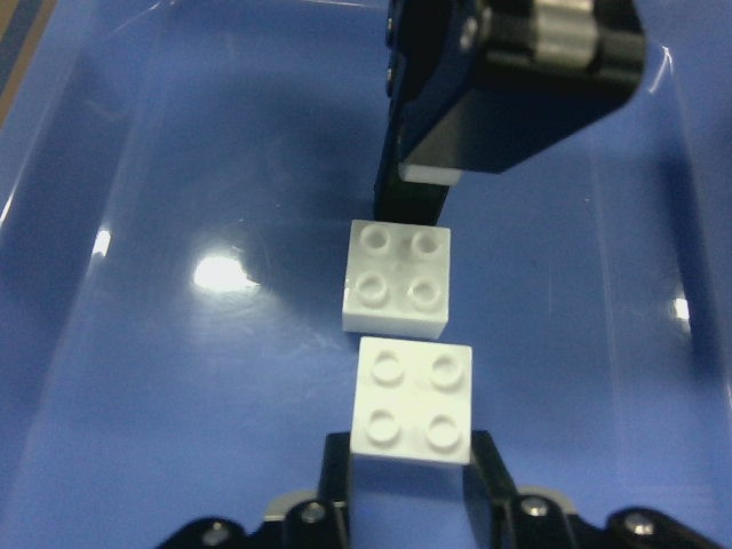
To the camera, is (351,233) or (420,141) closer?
(420,141)

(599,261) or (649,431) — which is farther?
(599,261)

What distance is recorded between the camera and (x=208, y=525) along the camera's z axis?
10.8cm

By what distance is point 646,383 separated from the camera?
171 millimetres

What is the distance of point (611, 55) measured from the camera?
75mm

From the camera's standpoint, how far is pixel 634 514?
10.8cm

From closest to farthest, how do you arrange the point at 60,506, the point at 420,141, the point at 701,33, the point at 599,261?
1. the point at 420,141
2. the point at 60,506
3. the point at 599,261
4. the point at 701,33

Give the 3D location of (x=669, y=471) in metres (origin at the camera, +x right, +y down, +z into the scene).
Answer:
(0.091, 0.062, 0.161)

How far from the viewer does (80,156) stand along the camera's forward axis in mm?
183

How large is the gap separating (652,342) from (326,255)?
0.374 ft

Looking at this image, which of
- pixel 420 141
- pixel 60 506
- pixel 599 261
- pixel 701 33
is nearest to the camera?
pixel 420 141

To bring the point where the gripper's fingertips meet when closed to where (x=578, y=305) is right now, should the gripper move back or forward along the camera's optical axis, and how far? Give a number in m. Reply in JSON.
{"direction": "forward", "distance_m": 0.021}

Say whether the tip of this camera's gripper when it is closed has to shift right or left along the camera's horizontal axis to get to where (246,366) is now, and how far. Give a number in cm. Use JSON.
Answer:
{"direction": "left", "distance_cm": 5.2}

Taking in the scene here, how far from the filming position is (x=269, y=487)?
0.157 metres

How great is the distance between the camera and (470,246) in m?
0.188

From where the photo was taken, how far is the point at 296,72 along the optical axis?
21.6 centimetres

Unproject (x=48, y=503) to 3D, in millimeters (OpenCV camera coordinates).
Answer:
(-95, 68, 153)

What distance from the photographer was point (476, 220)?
0.192m

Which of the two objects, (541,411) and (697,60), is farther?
(697,60)

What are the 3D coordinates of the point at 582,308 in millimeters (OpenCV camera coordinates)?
(72, 13, 181)

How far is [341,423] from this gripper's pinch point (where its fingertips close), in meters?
0.025

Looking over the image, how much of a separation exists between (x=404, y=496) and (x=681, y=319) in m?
0.111

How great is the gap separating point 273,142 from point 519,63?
14.1 cm

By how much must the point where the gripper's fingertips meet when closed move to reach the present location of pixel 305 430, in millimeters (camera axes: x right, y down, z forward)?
(-31, -11, 4)

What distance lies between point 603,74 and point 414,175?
66 millimetres

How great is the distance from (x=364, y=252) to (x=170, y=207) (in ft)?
0.254

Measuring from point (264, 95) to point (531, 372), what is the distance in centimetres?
14.5
